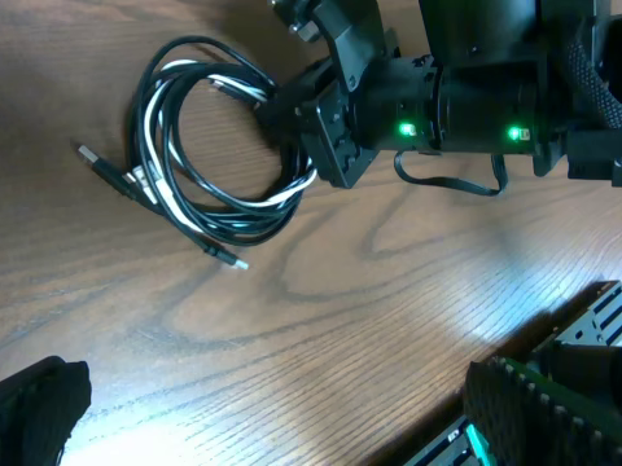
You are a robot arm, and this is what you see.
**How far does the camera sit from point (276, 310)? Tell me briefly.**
Approximately 31.9 cm.

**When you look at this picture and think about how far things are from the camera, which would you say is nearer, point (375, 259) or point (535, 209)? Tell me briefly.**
Point (375, 259) is nearer the lens.

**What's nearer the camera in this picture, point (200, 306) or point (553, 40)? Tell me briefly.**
Point (553, 40), I think.

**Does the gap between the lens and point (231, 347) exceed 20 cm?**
yes

